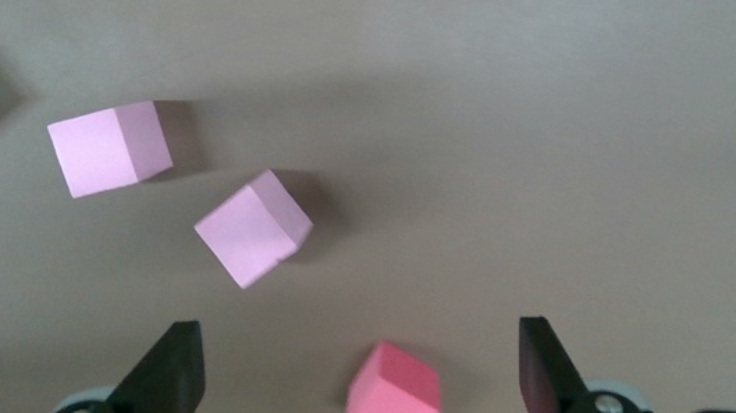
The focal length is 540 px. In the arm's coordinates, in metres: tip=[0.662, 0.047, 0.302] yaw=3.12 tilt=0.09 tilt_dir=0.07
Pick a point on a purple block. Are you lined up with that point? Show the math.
Purple block: pixel (258, 228)
Where the gripper would land: (413, 154)
Offset right in the picture: about -0.120 m
Offset up in the picture: about -0.049 m
Picture right, in the arm's axes = (cos(yaw), sin(yaw)) = (cos(3.12), sin(3.12)) = (-1.000, 0.022)
Picture up, in the arm's axes = (-sin(yaw), cos(yaw)) = (-0.022, -1.000)
Move = offset right * picture right + offset up * picture up = -0.120 * (-1.000, 0.022) + (-0.049) * (-0.022, -1.000) = (0.121, 0.046) m
Target = tip + move = (0.662, 0.047) + (0.121, 0.046) = (0.783, 0.093) m
Distance to move = sqrt(0.121^2 + 0.046^2) = 0.129 m
Lined up (within 0.02 m)? 0.129 >= 0.02, so no
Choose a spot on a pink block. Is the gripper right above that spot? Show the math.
Pink block: pixel (393, 409)
Where the gripper would land: (413, 154)
Offset right in the picture: about -0.017 m
Offset up in the picture: about -0.203 m
Picture right, in the arm's axes = (cos(yaw), sin(yaw)) = (cos(3.12), sin(3.12)) = (-1.000, 0.022)
Picture up, in the arm's axes = (-sin(yaw), cos(yaw)) = (-0.022, -1.000)
Move = offset right * picture right + offset up * picture up = -0.017 * (-1.000, 0.022) + (-0.203) * (-0.022, -1.000) = (0.021, 0.203) m
Target = tip + move = (0.662, 0.047) + (0.021, 0.203) = (0.683, 0.250) m
Distance to move = sqrt(0.021^2 + 0.203^2) = 0.204 m
Lined up (within 0.02 m)? 0.204 >= 0.02, so no
